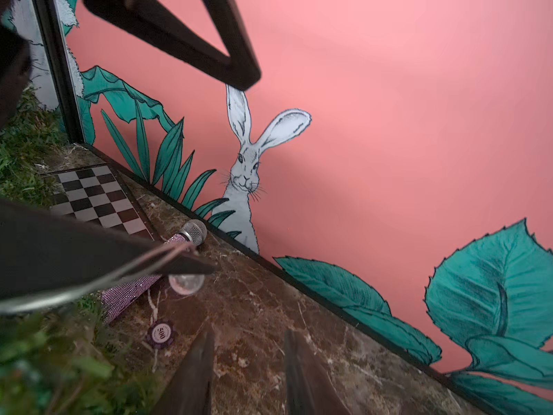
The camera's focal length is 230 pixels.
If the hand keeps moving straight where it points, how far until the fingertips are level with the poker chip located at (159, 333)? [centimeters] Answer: 17.1 cm.
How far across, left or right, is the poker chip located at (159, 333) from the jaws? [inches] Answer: Left 5.1 in.
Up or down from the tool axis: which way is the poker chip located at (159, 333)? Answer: Down.
